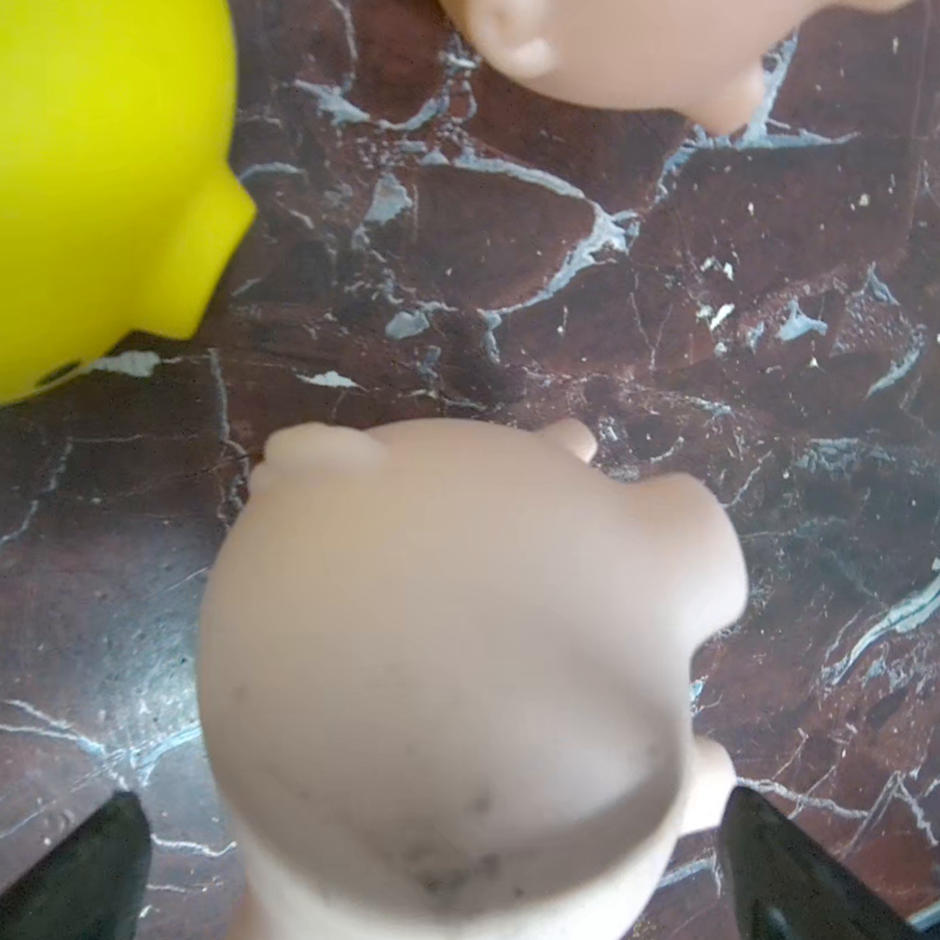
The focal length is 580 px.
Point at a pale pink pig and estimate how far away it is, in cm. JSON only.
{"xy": [457, 686], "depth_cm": 8.3}
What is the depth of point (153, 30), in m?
0.075
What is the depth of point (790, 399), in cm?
22.7
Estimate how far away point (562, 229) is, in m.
0.182
